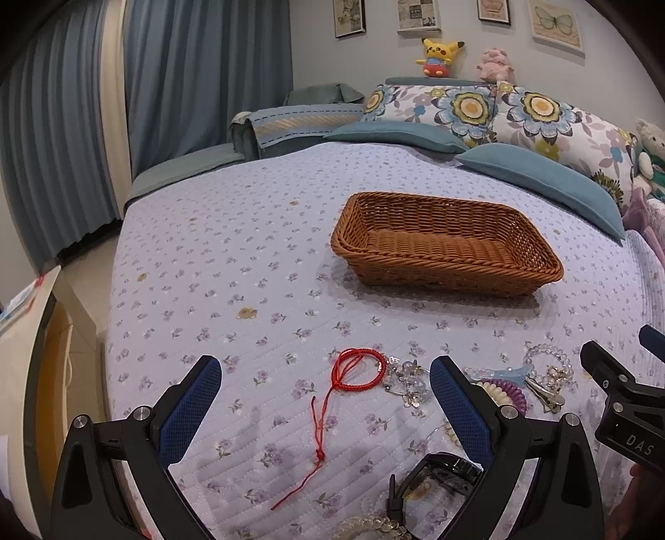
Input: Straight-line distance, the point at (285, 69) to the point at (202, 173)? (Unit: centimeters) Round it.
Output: about 161 centimeters
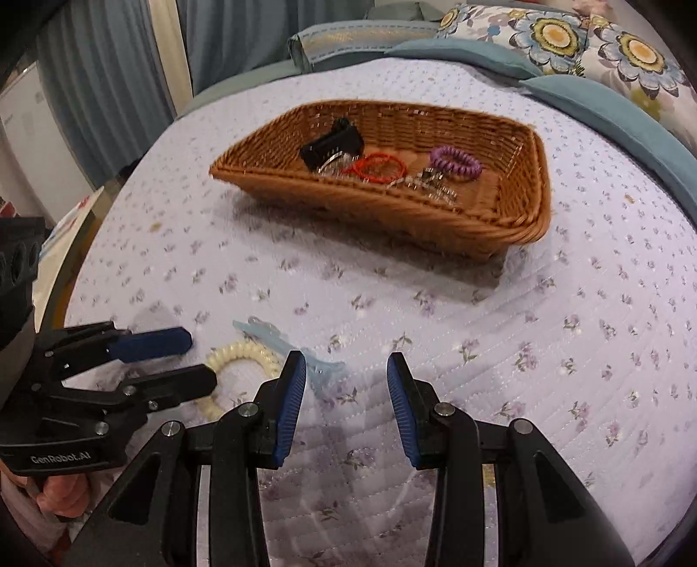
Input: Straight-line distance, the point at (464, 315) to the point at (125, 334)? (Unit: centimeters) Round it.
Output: about 22 centimeters
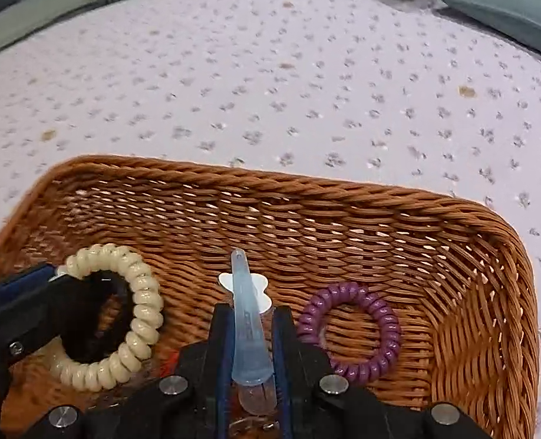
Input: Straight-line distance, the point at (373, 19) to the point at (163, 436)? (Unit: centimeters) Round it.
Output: about 56 centimeters
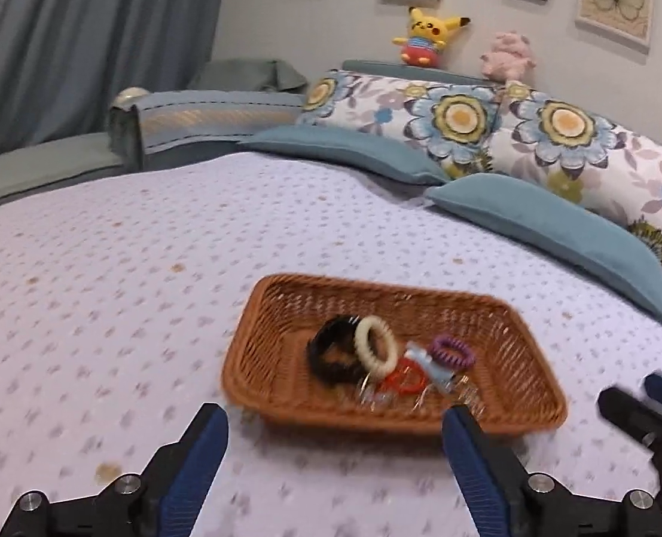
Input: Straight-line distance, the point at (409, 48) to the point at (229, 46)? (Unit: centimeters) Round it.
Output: about 131 centimeters
